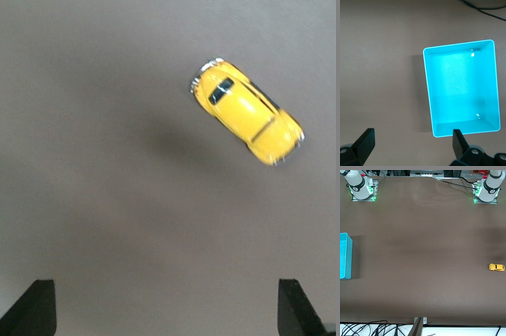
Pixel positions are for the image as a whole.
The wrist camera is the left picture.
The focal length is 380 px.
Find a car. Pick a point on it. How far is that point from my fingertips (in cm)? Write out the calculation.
Where the fingertips would meet: pixel (167, 287), depth ≈ 16.4 cm
Car: pixel (248, 112), depth ≈ 31.5 cm
Forward = object depth - fingertip depth = 31.5 - 16.4 = 15.1 cm
Right of the fingertips ≈ 5.8 cm
Down from the fingertips ≈ -8.8 cm
Total distance = √(forward² + right² + down²) = √(15.1² + 5.8² + (-8.8)²) = 18.4 cm
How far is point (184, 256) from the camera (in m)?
0.40
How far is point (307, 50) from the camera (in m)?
0.33
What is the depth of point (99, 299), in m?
0.42
